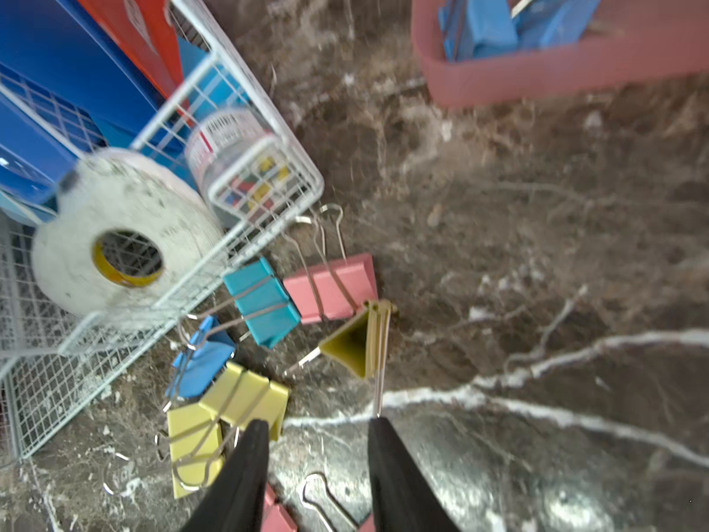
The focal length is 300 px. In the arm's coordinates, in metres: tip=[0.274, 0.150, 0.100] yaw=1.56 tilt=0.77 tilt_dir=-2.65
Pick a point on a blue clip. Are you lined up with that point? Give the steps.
Blue clip: pixel (197, 364)
Where the gripper would land, going straight down: (377, 391)
Gap right in the picture ≈ -0.121 m
Gap up in the picture ≈ 0.009 m
Picture right, in the arm's axes = (cos(yaw), sin(yaw)) = (cos(1.56), sin(1.56)) = (0.011, 1.000)
Picture up, in the arm's axes = (-sin(yaw), cos(yaw)) = (-1.000, 0.011)
Move = gap right * picture right + gap up * picture up = -0.121 * (0.011, 1.000) + 0.009 * (-1.000, 0.011) = (-0.010, -0.121) m
Target = tip + move = (0.274, 0.150) + (-0.010, -0.121) = (0.264, 0.029) m
Distance to move = sqrt((-0.010)^2 + (-0.121)^2) = 0.121 m
Lined up (within 0.02 m)? 0.121 >= 0.02, so no
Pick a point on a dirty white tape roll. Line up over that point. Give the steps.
Dirty white tape roll: pixel (123, 194)
Where the gripper would land, going straight down: (377, 391)
Gap right in the picture ≈ -0.123 m
Gap up in the picture ≈ 0.101 m
Picture right, in the arm's axes = (cos(yaw), sin(yaw)) = (cos(1.56), sin(1.56)) = (0.011, 1.000)
Picture up, in the arm's axes = (-sin(yaw), cos(yaw)) = (-1.000, 0.011)
Move = gap right * picture right + gap up * picture up = -0.123 * (0.011, 1.000) + 0.101 * (-1.000, 0.011) = (-0.102, -0.122) m
Target = tip + move = (0.274, 0.150) + (-0.102, -0.122) = (0.172, 0.028) m
Distance to move = sqrt((-0.102)^2 + (-0.122)^2) = 0.159 m
Lined up before moving (within 0.02 m)? 0.159 >= 0.02, so no
